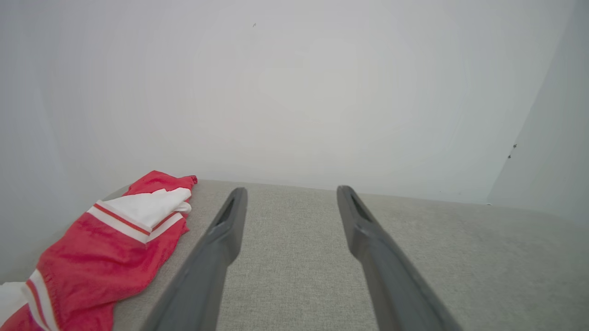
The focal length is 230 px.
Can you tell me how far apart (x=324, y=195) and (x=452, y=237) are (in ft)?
0.742

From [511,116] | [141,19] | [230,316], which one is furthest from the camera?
[511,116]

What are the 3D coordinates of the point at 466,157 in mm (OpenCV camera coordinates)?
(525, -7, 671)

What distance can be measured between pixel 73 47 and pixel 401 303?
2.604ft

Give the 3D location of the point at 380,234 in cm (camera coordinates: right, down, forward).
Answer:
(2.7, 2.4, 7.1)

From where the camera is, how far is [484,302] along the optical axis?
0.251m

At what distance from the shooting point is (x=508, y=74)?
58.6cm

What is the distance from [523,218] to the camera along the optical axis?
1.421 ft

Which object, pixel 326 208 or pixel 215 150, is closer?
pixel 326 208

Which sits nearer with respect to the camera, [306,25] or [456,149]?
[306,25]

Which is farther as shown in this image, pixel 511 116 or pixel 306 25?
pixel 511 116

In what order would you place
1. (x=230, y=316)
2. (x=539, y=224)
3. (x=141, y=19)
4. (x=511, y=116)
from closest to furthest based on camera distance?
(x=230, y=316), (x=539, y=224), (x=141, y=19), (x=511, y=116)

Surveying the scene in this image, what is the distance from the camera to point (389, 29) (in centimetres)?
53.8

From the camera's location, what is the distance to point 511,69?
1.909 ft

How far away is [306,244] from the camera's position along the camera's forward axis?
0.321 m

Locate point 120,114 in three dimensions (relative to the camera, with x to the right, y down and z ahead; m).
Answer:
(-0.457, -0.120, 0.586)

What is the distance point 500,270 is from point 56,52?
3.244 ft

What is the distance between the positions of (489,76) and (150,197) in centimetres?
82.1

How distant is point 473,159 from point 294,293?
709 mm

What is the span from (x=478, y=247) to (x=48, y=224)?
3.563ft

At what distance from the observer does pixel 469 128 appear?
0.638 meters

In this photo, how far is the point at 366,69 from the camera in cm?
56.9

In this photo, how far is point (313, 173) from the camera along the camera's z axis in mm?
667
